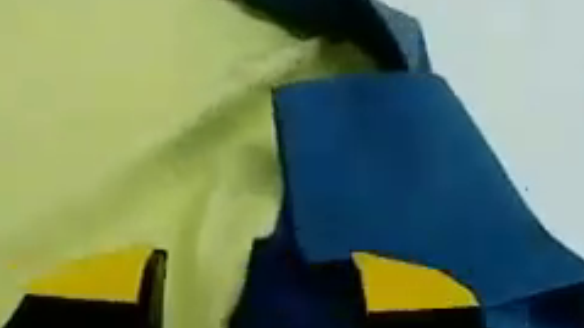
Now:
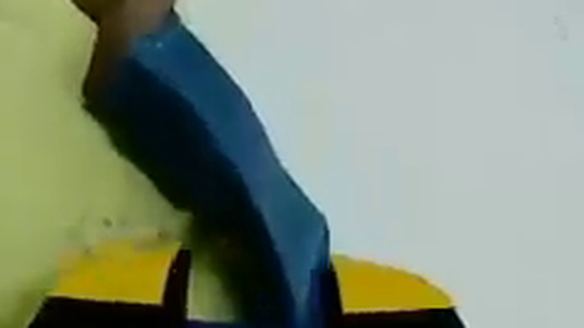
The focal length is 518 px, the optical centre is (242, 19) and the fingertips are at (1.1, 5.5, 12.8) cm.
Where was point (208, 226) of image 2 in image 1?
[340, 38]
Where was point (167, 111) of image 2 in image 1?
out of view
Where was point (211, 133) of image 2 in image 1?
out of view
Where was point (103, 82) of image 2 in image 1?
out of view
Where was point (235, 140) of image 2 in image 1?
out of view
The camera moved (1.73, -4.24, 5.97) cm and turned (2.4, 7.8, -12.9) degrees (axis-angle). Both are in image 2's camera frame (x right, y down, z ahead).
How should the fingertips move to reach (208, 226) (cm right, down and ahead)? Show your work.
In image 1: (340, 38)
Lens distortion: too large to triangulate
Estimated depth: about 15.9 cm
Right of the camera: about -1.1 cm
Down from the camera: about 6.7 cm
From the fingertips = (right, down, depth) - fingertips = (-1.1, 6.7, 15.9) - (1.1, 5.5, 12.8) = (-2.2, 1.2, 3.1) cm
If I closed now, would that point be between the fingertips? no
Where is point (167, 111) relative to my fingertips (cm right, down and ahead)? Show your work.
In image 1: out of view, so can't triangulate
Estimated depth: about 16.7 cm
Right of the camera = (x - centre x) * depth / focal length = (167 - 242) * 16.7 / 518 = -2.4 cm
Down from the camera = (y - centre y) * depth / focal length = (111 - 19) * 16.7 / 518 = 3.0 cm
From the fingertips = (right, down, depth) - fingertips = (-2.4, 3.0, 16.7) - (1.1, 5.5, 12.8) = (-3.5, -2.5, 3.9) cm
If I closed now, would that point be between the fingertips? no
